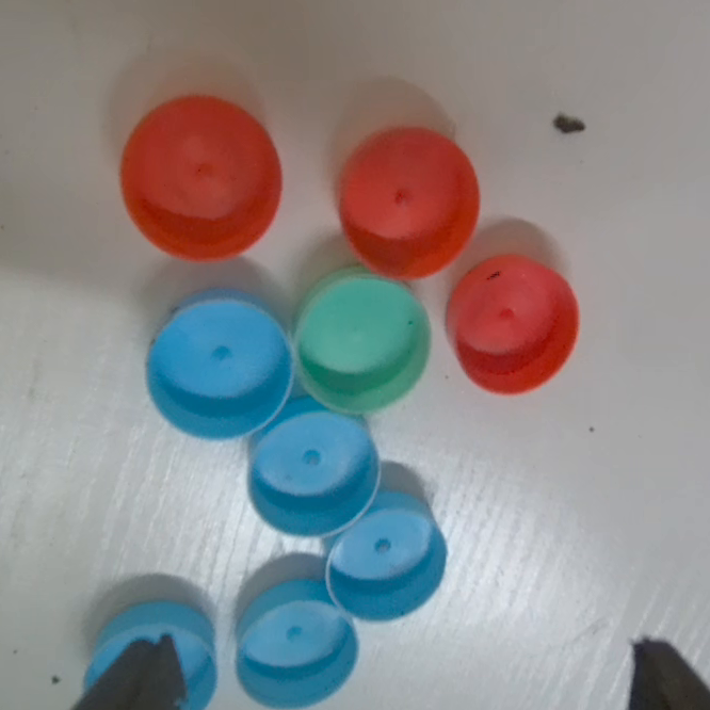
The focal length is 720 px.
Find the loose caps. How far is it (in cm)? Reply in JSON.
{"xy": [310, 467], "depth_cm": 14.5}
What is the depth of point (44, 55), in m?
0.116
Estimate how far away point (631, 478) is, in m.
0.167
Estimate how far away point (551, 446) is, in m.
0.160
